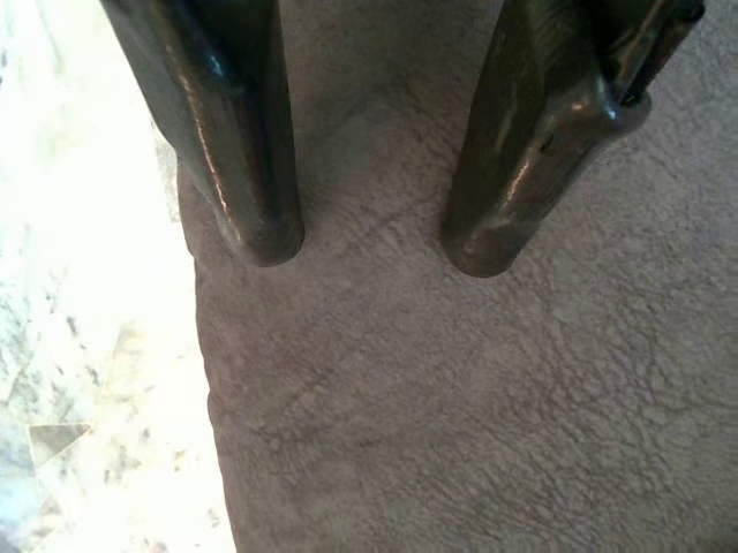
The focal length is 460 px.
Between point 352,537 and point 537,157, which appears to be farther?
point 352,537

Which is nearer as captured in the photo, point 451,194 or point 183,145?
point 183,145

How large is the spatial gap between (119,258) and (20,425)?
0.533 m

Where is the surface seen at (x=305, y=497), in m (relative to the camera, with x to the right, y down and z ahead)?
(-0.017, 0.056, 0.115)

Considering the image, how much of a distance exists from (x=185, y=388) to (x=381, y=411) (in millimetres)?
879

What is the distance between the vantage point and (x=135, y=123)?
2.392 feet

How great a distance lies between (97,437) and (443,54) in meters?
1.146

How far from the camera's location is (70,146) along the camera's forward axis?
0.766 meters

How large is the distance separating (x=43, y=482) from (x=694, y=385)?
136.6 centimetres

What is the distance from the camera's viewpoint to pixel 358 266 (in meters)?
0.104

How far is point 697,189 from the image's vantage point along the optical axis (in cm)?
8.8

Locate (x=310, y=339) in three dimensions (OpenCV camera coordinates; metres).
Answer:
(-0.015, 0.015, 0.108)

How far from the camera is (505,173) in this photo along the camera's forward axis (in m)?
0.068

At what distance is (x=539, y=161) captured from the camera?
6.1 cm

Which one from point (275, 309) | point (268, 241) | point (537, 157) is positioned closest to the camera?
point (537, 157)

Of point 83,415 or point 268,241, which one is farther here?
point 83,415

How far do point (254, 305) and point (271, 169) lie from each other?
5.4 cm

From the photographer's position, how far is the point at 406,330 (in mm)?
103

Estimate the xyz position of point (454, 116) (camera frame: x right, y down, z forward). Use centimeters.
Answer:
(1.8, -3.5, 10.0)

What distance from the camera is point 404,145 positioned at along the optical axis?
101 mm

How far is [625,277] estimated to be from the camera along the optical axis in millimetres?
91

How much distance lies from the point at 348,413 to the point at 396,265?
37 mm

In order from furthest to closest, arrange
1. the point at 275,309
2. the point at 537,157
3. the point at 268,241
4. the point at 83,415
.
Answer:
the point at 83,415 > the point at 275,309 > the point at 268,241 > the point at 537,157
